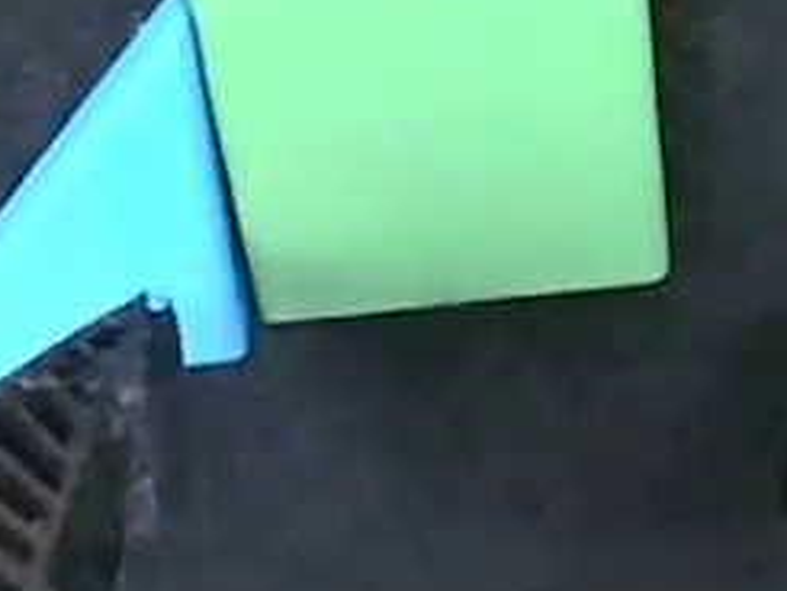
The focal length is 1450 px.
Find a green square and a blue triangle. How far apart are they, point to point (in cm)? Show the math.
Green square: pixel (425, 56), depth ≈ 11.9 cm
Blue triangle: pixel (120, 216), depth ≈ 13.0 cm
Difference across the image ≈ 3.0 cm
Depth difference = 13.0 - 11.9 = 1.1 cm
Straight-line distance = √(difference across the image² + depth difference²) = √(3.0² + 1.1²) = 3.2 cm
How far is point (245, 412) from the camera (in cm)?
14.6
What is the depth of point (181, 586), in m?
0.158
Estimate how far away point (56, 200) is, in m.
0.130
